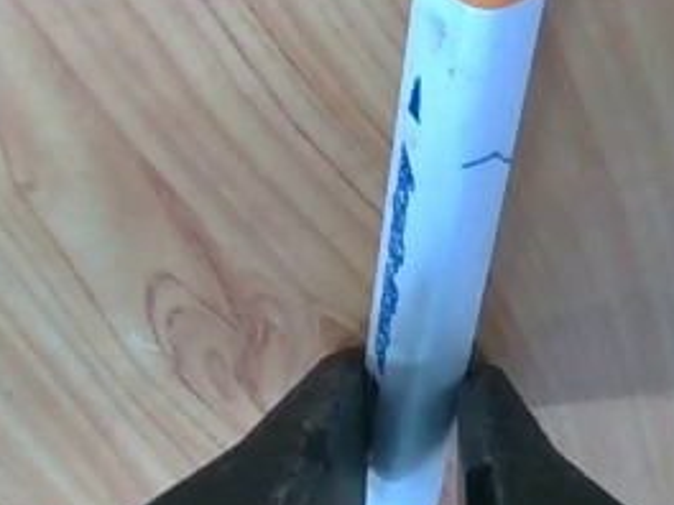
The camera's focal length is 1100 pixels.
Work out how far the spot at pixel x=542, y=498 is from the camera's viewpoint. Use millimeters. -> about 92 millimeters
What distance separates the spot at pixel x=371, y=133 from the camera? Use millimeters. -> about 124 millimeters
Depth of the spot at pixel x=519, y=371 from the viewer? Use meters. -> about 0.146 meters
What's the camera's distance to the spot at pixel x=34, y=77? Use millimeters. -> about 124 millimeters
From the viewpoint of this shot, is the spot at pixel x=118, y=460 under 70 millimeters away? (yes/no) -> no
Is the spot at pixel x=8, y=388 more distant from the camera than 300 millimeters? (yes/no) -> no
